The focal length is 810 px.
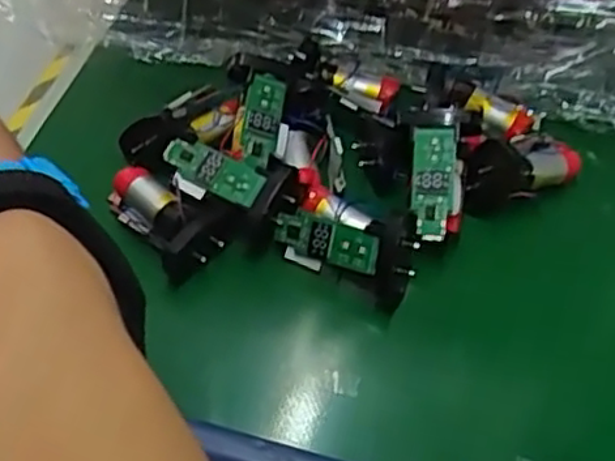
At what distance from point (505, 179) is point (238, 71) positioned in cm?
11.5

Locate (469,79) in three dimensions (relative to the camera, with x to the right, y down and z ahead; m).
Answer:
(0.072, -0.069, 0.370)

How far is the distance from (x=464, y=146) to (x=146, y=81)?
0.168 metres

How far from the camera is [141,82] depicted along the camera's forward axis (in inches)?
15.62

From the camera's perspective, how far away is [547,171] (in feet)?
1.088

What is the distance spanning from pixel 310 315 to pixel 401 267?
43 mm

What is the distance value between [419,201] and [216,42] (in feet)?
0.481

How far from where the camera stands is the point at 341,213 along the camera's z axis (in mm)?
309

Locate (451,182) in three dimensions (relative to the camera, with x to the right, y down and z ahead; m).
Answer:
(0.052, -0.018, 0.306)

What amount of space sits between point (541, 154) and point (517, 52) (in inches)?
2.06

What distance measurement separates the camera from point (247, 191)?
0.305m

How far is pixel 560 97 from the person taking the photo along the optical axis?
0.364m

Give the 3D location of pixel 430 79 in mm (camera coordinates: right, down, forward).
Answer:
(55, -70, 372)

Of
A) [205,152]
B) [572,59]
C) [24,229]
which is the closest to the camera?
[24,229]

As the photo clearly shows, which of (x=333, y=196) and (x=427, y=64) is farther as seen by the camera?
(x=427, y=64)

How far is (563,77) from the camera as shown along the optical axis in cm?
35.8

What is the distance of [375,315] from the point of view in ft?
1.015

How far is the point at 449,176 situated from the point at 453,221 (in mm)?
17

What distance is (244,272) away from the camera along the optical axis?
0.310 m

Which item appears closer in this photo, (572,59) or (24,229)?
(24,229)

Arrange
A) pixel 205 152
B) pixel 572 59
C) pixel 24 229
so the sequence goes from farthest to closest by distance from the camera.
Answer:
pixel 572 59, pixel 205 152, pixel 24 229

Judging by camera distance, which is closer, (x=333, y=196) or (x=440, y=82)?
(x=333, y=196)

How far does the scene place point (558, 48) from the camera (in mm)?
348
